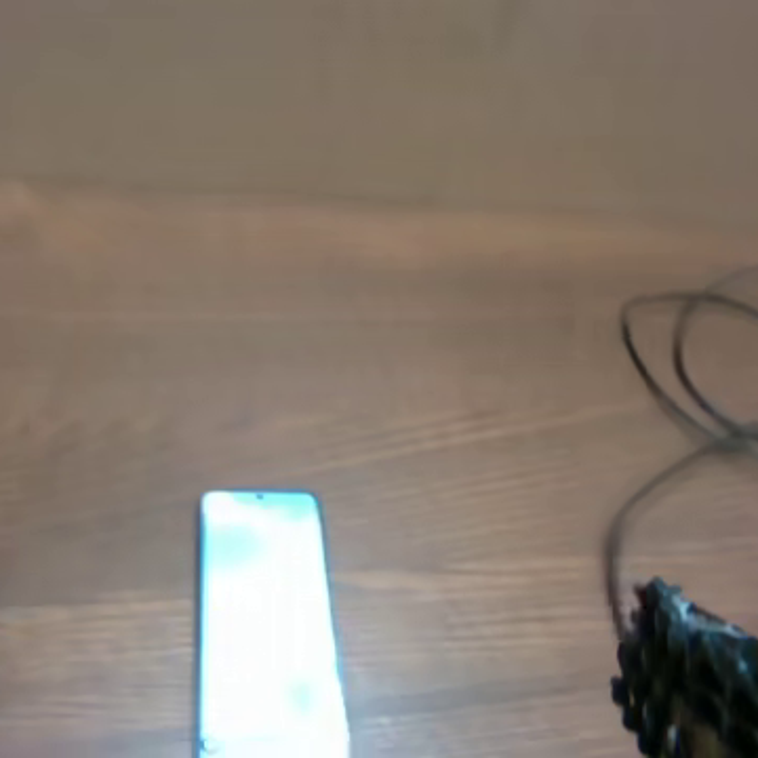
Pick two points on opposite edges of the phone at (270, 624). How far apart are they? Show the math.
Physical size ~ 7.6 cm
Endpoints: (198, 624), (333, 624)
Size in pixels = 333 - 198 = 135 px
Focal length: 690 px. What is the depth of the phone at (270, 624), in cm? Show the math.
Distance from the camera = focal length * physical size / size in pixels = 690 * 7.6 / 135 = 38.8 cm
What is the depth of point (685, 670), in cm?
8.4
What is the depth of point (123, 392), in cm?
46.9
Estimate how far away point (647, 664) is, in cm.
9.3
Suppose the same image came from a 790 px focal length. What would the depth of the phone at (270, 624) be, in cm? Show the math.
Distance from the camera = focal length * physical size / size in pixels = 790 * 7.6 / 135 = 44.5 cm
